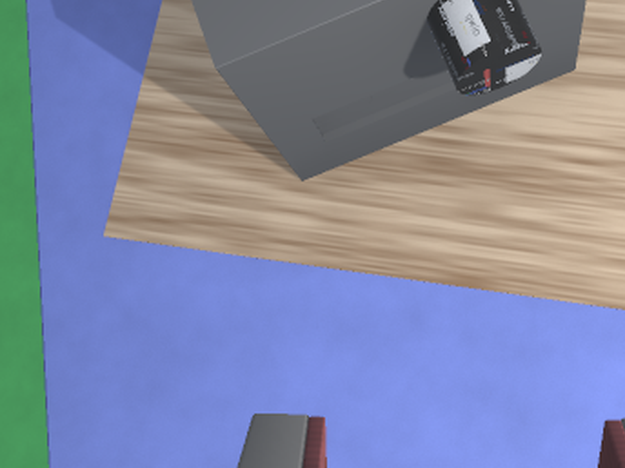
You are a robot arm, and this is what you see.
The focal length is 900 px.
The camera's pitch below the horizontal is 71°.
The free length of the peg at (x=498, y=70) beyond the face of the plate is 0.03 meters.
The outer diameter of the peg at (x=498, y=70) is 0.04 meters.
